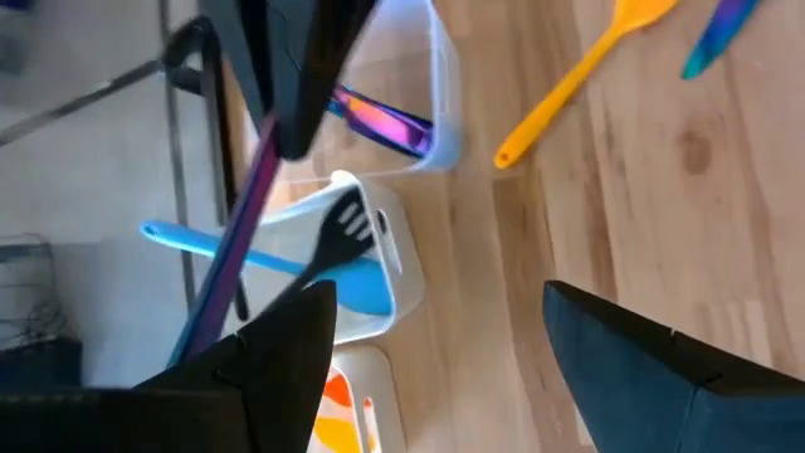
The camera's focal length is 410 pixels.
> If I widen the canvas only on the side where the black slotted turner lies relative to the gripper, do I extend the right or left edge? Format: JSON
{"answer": "left"}
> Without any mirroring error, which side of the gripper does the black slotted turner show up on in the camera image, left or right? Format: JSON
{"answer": "left"}
